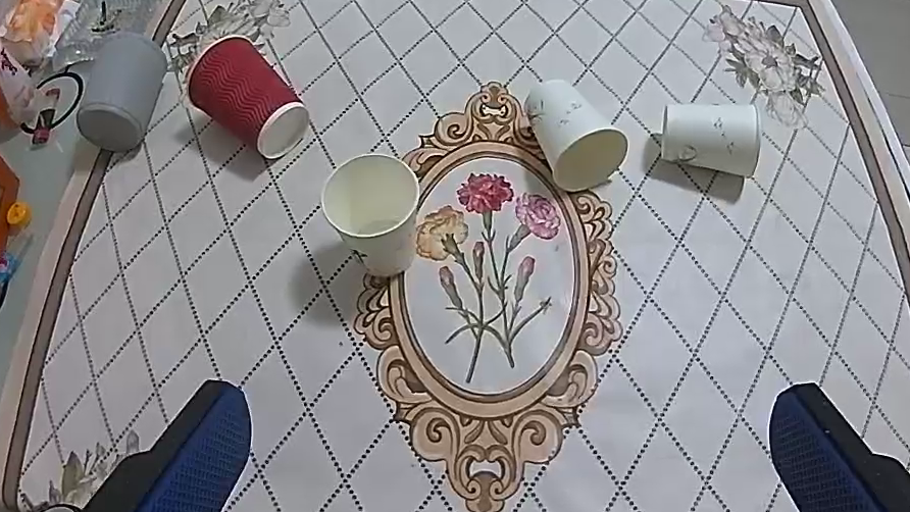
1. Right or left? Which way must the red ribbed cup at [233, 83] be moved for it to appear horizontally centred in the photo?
right
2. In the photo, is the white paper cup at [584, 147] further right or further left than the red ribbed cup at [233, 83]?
right
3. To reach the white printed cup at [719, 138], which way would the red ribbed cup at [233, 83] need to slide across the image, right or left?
right
